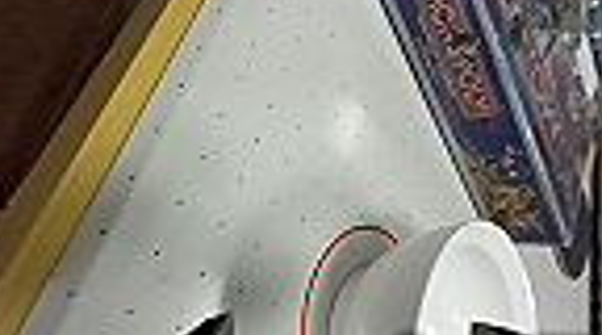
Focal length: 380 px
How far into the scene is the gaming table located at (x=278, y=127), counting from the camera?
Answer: About 221 millimetres
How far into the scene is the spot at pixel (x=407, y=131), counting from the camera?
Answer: About 309 millimetres
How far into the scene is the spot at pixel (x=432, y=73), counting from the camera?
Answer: About 311 millimetres
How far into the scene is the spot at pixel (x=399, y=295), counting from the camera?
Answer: About 182 millimetres
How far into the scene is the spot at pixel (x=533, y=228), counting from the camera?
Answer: About 347 millimetres
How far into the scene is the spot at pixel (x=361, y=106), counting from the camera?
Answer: About 274 millimetres
